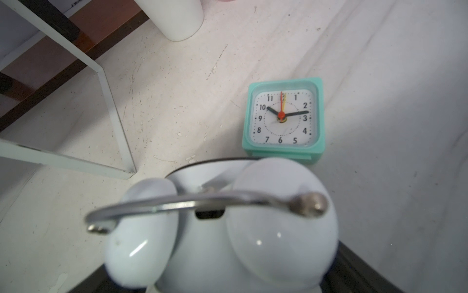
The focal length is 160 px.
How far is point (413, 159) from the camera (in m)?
0.123
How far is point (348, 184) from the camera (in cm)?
12.9
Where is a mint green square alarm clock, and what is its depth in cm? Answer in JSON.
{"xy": [283, 124], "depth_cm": 13.2}
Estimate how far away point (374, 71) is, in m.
0.152
